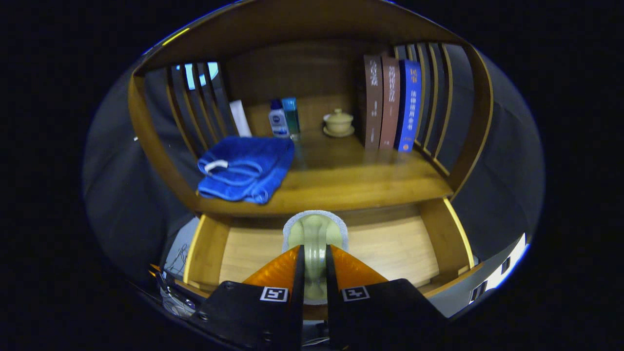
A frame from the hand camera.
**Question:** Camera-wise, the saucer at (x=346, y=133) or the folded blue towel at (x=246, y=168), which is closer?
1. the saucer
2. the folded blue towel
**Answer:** 2.

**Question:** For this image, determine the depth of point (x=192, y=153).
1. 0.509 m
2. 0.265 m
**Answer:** 2.

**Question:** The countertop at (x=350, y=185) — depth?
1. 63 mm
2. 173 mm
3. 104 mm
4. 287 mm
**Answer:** 4.

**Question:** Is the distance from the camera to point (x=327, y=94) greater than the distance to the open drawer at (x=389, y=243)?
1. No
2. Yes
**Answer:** 2.

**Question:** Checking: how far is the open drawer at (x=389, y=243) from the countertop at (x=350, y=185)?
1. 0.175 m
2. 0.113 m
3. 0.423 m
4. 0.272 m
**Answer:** 1.

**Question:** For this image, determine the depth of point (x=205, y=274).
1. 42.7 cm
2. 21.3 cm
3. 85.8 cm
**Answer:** 2.

